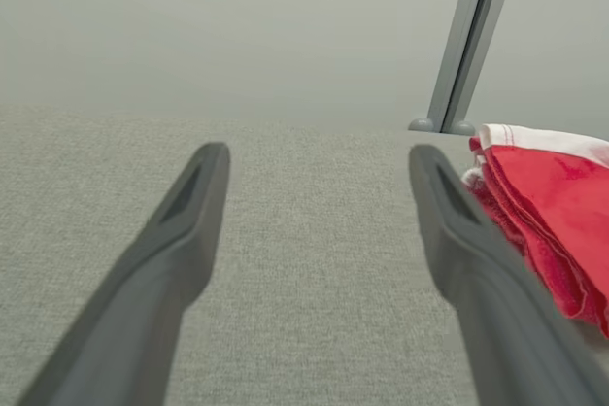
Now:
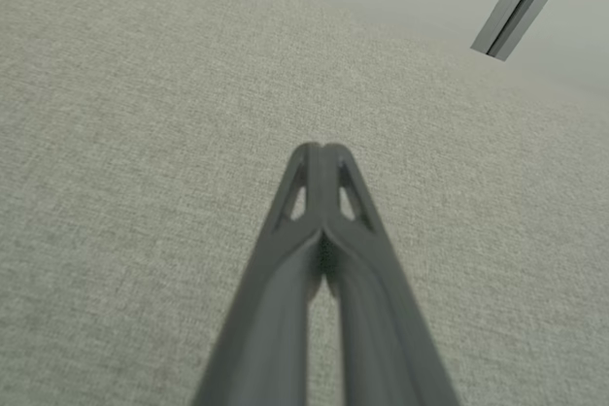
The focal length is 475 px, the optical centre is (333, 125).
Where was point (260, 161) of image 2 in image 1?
[204, 363]
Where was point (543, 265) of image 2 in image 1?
hidden
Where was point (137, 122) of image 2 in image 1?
hidden
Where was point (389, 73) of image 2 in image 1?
[334, 199]
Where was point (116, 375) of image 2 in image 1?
out of view
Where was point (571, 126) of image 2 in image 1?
hidden
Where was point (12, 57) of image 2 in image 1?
out of view
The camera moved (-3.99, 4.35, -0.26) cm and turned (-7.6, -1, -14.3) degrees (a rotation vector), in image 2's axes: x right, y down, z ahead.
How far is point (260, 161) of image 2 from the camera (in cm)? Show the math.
In image 1: (204, 363)
Lens distortion: small
Without the rotation = (204, 363) rotated by (7.6, 1, 14.3) degrees = (175, 253)
Disparity in y = 253 - 161 = 92 px
Pixels from centre = 253 - 125 = 128 px
Depth = (focal length * move down - pixels from centre * move ahead) / disparity = (475 * 4.35 - 128 * (-0.26)) / 92 = (2066.25 - (-33.28)) / 92 = 2099.53 / 92 = 22.8 cm
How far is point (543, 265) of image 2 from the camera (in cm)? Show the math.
In image 1: hidden, so can't triangulate
Depth ~ 23.1 cm
